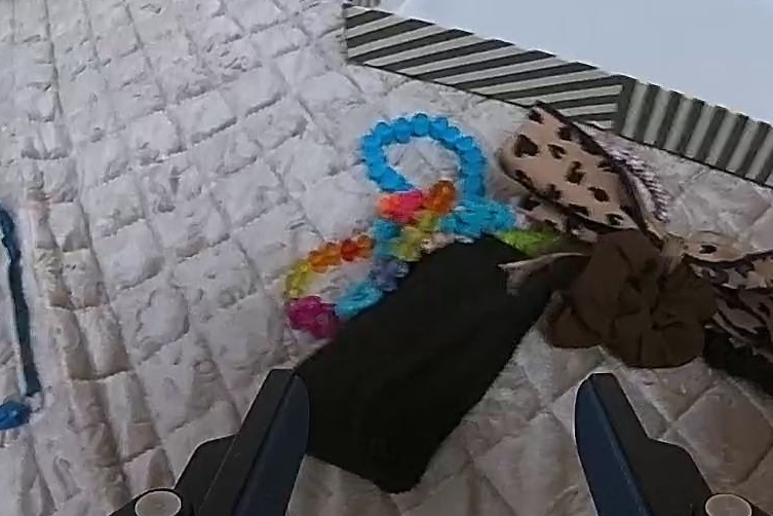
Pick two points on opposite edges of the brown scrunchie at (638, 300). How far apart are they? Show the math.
True span: about 4.2 cm
Opposite edges: (619, 356), (654, 244)
Span in the image = sqrt((654 - 619)^2 + (356 - 244)^2) = 117 px
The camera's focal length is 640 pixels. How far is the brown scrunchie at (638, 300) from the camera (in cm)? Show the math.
Depth = focal length * true span / span in the image = 640 * 4.2 / 117 = 23.0 cm
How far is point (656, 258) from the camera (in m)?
0.21
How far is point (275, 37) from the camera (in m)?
0.36
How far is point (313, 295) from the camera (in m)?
0.23
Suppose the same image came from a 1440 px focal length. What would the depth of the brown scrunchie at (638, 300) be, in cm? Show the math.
Depth = focal length * true span / span in the image = 1440 * 4.2 / 117 = 51.7 cm
